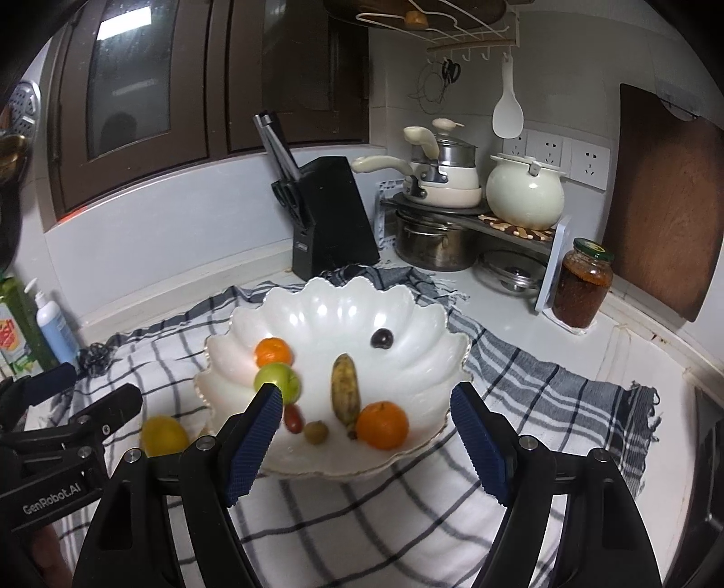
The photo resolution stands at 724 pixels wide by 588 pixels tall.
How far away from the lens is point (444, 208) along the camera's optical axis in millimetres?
513

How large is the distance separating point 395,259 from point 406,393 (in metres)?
0.383

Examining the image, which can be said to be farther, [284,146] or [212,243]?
[212,243]

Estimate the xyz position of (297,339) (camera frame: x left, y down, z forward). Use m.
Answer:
(0.092, 0.039, 0.368)

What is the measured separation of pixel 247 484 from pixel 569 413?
35.0 cm

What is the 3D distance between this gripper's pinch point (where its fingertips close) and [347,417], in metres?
0.145

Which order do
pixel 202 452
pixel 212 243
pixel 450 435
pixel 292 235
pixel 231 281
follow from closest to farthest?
1. pixel 202 452
2. pixel 450 435
3. pixel 212 243
4. pixel 231 281
5. pixel 292 235

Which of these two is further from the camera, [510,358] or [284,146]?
[284,146]

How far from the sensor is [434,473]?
22.4 cm

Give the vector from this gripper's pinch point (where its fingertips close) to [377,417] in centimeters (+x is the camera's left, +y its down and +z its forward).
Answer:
(-0.8, 5.6, 10.2)

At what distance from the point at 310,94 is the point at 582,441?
0.791m

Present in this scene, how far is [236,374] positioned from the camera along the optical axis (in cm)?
29.3

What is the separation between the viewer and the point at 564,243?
36.8cm

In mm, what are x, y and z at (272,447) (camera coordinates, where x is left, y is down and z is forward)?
(90, 130, 235)

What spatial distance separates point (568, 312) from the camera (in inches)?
15.63

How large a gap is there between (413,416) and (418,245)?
0.383m

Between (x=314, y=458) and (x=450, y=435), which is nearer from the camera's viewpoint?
(x=314, y=458)

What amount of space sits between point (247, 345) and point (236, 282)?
0.247 m

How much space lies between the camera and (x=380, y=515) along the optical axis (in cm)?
19.1

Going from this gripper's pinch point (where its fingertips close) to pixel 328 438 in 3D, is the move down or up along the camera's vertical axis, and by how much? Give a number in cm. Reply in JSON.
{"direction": "down", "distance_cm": 8.9}

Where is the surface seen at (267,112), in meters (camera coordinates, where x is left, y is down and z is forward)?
(0.164, -0.328, 0.356)

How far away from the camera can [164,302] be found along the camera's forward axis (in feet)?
1.432

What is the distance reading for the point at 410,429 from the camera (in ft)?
0.808

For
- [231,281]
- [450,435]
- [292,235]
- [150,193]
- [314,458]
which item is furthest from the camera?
[292,235]

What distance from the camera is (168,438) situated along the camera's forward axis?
0.196 metres

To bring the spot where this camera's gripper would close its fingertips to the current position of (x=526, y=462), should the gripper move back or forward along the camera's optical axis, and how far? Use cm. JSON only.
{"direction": "back", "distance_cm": 6.8}

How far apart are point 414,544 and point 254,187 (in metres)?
0.586
